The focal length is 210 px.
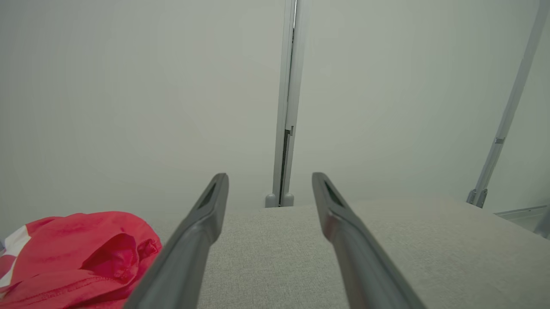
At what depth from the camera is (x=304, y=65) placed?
2.233ft

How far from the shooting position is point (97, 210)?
0.658 meters

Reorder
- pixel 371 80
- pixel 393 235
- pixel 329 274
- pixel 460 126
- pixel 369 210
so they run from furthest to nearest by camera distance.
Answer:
1. pixel 460 126
2. pixel 371 80
3. pixel 369 210
4. pixel 393 235
5. pixel 329 274

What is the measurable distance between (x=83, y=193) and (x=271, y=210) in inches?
24.28

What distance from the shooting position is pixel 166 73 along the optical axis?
23.13 inches

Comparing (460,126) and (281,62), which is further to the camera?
(460,126)

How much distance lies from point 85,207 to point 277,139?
0.662 m

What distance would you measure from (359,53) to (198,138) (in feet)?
1.981

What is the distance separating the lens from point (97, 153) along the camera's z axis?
1.991 feet

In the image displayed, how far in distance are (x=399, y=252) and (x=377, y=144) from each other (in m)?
0.551

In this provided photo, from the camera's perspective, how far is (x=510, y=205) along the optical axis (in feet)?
3.517

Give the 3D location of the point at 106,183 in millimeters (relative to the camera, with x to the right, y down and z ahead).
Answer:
(-528, 57, 640)

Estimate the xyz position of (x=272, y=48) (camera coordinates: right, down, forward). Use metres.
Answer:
(-0.010, -0.359, 0.641)

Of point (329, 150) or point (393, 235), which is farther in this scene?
point (329, 150)

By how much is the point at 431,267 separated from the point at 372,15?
0.738 metres

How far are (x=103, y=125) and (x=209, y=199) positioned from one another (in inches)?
27.39

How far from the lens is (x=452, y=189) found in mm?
963

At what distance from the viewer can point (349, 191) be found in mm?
858

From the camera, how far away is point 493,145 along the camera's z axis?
0.920m

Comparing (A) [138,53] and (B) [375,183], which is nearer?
(A) [138,53]

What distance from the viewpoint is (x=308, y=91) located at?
0.708m

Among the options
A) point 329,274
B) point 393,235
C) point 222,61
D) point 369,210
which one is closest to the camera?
point 329,274

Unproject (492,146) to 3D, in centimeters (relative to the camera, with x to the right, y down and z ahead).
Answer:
(99.4, -8.3, 92.2)
